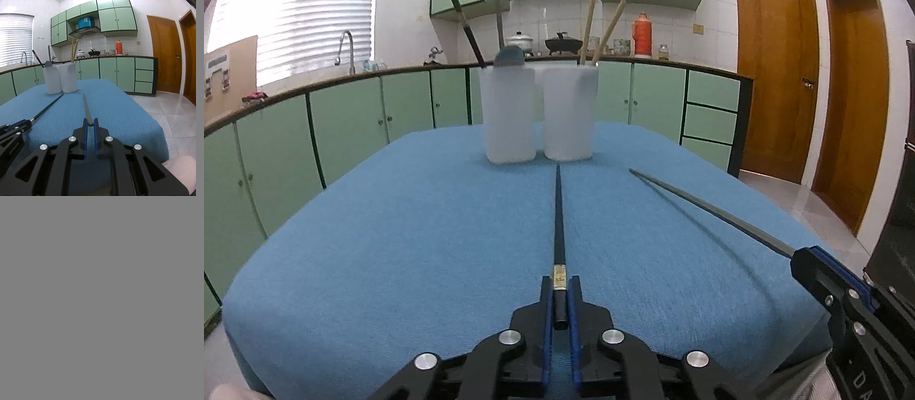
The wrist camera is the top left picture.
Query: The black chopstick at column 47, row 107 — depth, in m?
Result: 0.234
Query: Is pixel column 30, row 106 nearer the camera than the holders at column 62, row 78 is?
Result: Yes.
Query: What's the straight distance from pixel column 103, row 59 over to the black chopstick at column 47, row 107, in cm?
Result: 170.6
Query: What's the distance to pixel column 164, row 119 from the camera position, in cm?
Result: 94.3
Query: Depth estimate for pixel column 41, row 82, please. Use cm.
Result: 152.8
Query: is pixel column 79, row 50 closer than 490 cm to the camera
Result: Yes.
